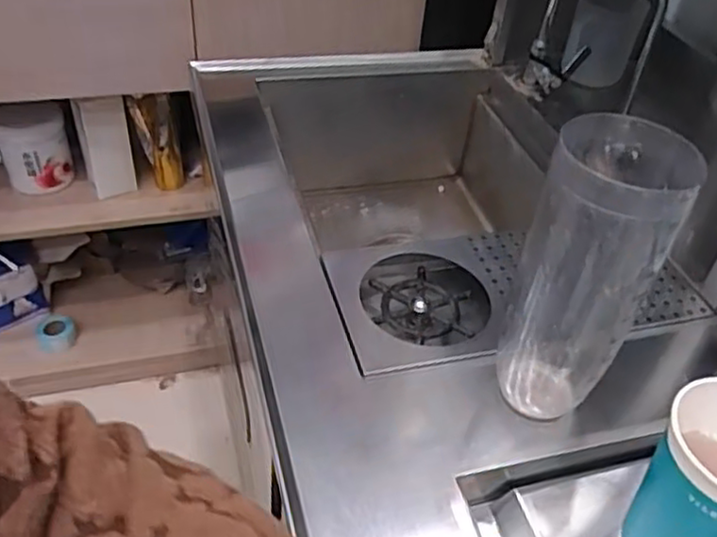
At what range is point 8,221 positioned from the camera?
118.6 centimetres

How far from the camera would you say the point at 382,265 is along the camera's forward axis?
2.213ft

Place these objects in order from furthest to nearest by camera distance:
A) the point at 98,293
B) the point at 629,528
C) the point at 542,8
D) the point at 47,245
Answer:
the point at 98,293
the point at 47,245
the point at 542,8
the point at 629,528

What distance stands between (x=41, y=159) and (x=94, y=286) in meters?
0.440

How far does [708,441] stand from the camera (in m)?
0.446

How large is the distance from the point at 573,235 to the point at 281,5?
29.95 inches

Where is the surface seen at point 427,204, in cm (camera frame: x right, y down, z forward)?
(10.4, -9.7, 102.7)

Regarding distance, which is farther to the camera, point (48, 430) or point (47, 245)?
point (47, 245)

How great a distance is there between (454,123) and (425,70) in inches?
3.75

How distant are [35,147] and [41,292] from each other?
44.7cm

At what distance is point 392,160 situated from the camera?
103.4cm

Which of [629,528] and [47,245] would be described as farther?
[47,245]

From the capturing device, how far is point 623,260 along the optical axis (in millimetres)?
409

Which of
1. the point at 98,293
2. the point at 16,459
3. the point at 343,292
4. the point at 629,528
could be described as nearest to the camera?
the point at 16,459

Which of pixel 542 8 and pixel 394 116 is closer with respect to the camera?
pixel 542 8

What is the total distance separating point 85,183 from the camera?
1225 millimetres

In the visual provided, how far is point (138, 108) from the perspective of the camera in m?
1.129

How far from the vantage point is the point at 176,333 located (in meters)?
1.518

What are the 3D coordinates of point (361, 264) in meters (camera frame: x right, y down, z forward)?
(0.003, -0.004, 0.628)

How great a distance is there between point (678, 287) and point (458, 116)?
1.466 ft

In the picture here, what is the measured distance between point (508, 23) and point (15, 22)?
2.193ft

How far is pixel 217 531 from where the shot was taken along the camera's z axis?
0.913 ft

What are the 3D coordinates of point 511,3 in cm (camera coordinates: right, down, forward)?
(19.9, -34.4, 88.0)
